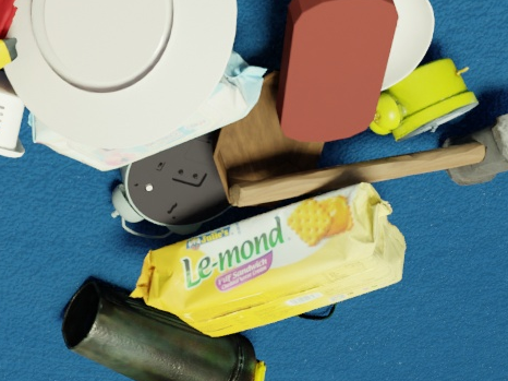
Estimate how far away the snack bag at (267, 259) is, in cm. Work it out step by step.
Edges: (131, 296), (391, 209)
Real size ≈ 25.7 cm
Size in pixels = sqrt((391 - 131)^2 + (296 - 209)^2) = 274 px
Focal length ≈ 1000 px
Distance = focal length * real size / size in pixels = 1000 * 25.7 / 274 = 93.8 cm
